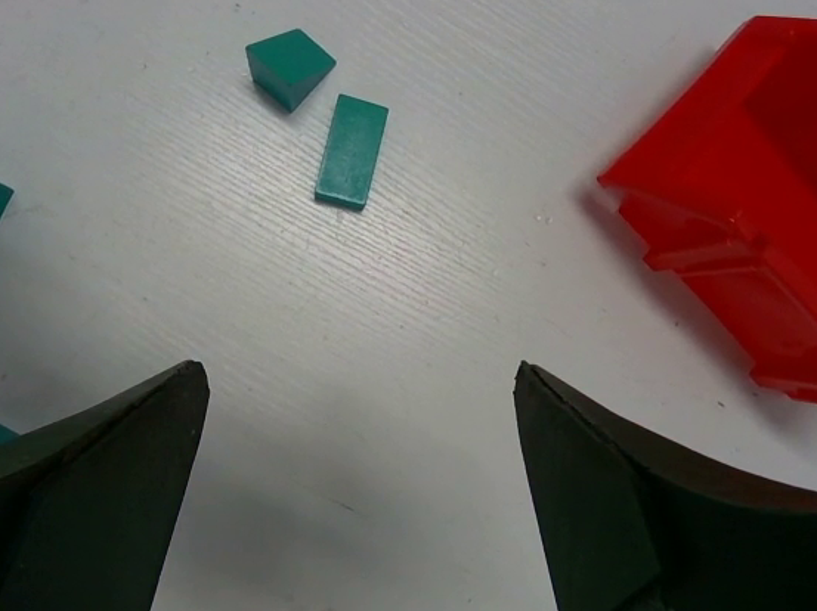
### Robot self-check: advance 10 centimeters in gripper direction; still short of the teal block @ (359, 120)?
yes

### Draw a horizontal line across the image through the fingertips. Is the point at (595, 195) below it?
No.

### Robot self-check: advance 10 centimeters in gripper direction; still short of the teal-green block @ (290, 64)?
yes

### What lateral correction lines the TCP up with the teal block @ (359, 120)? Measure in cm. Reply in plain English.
The left/right gap between the gripper fingers and the teal block @ (359, 120) measures 0.7 centimeters left.

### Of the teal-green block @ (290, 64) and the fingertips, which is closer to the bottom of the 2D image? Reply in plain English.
The fingertips are closer to the bottom edge than the teal-green block @ (290, 64).

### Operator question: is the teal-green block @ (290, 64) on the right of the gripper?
no

